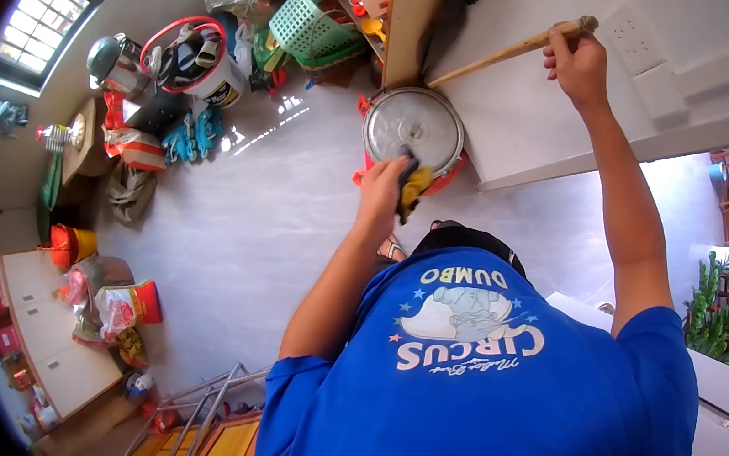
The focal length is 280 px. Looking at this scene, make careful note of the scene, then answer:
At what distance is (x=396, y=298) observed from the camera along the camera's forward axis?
36.1 centimetres

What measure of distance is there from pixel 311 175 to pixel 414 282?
1.117 meters

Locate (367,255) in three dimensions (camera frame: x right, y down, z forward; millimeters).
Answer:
(4, 39, 402)

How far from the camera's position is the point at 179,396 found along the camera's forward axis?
1.303 metres

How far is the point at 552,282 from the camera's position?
140.0cm

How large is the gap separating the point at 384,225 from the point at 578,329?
292 millimetres

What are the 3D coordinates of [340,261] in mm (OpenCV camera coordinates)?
(-34, 47, 398)

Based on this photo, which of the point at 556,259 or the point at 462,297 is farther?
the point at 556,259

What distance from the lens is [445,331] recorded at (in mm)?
286

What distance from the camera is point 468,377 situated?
7.90 inches

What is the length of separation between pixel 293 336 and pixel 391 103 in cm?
104.0

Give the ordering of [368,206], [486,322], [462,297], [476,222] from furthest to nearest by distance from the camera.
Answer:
[476,222], [368,206], [462,297], [486,322]

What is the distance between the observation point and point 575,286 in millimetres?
1407

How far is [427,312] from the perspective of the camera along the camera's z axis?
0.322m

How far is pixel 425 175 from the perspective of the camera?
1.591 feet

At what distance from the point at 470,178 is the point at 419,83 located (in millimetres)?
551

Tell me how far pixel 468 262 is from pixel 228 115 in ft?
4.875

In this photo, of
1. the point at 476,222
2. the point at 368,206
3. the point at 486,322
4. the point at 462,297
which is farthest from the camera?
the point at 476,222

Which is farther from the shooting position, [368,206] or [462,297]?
[368,206]

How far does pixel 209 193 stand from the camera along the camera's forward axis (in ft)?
4.868

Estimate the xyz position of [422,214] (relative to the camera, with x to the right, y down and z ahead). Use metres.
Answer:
(0.290, -0.066, 1.397)

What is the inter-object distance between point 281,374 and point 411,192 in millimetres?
339

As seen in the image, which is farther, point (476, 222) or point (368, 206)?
point (476, 222)
